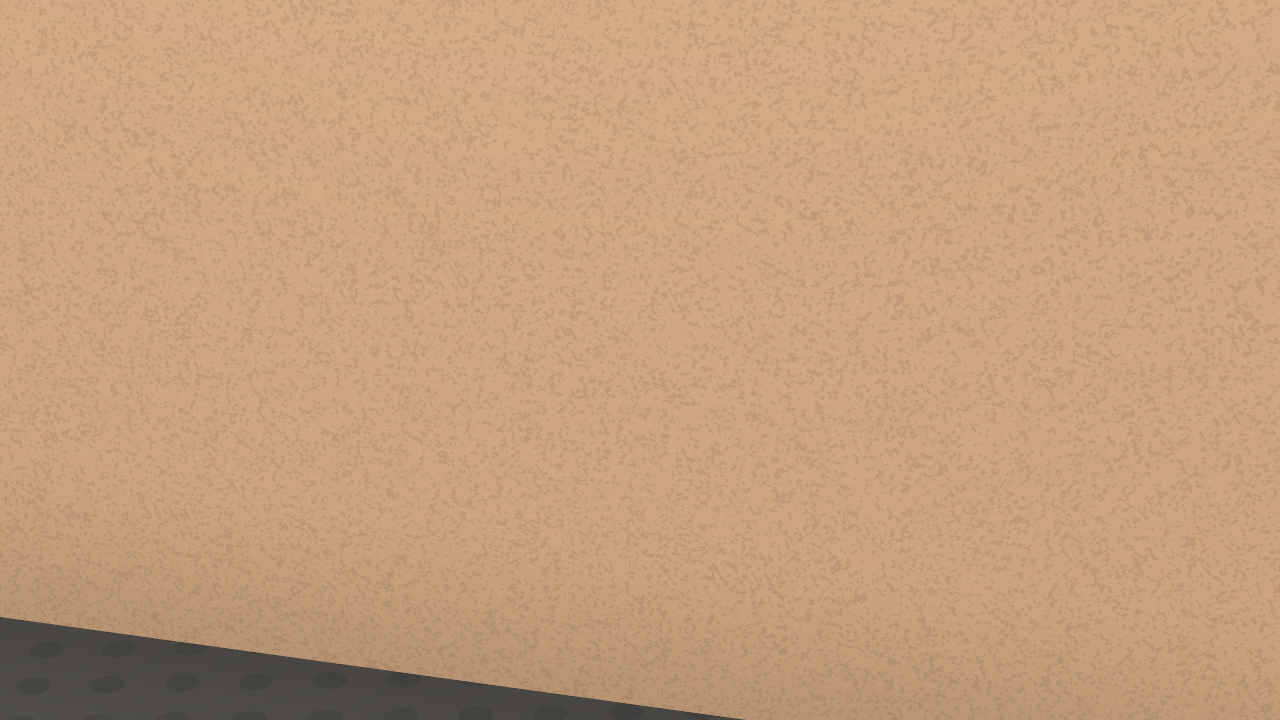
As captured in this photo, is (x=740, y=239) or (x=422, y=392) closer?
(x=740, y=239)

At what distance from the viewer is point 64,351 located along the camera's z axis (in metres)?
0.442

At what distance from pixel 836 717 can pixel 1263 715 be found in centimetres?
8.1

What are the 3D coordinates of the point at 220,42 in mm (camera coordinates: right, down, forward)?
(-79, -60, 410)

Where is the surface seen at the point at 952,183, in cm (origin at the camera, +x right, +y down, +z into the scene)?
(5.5, -3.1, 38.7)

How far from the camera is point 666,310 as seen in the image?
1.339 ft

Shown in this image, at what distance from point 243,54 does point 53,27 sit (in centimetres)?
3.9

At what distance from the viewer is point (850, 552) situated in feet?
1.369

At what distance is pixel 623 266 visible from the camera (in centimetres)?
40.7

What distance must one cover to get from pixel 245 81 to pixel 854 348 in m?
0.125

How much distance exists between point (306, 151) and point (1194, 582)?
0.604 ft

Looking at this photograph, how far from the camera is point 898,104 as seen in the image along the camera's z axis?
0.384 meters

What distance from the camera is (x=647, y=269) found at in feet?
1.333

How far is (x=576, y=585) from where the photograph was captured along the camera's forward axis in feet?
1.423

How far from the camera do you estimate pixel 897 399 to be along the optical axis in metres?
0.404

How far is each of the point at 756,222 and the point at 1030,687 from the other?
105 millimetres

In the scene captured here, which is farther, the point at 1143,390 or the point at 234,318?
the point at 234,318

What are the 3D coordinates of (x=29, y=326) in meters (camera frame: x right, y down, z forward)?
(-0.123, -0.007, 0.442)

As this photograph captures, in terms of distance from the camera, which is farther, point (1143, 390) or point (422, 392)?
point (422, 392)

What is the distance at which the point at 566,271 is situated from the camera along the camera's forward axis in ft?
1.346

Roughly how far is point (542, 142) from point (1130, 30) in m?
0.107
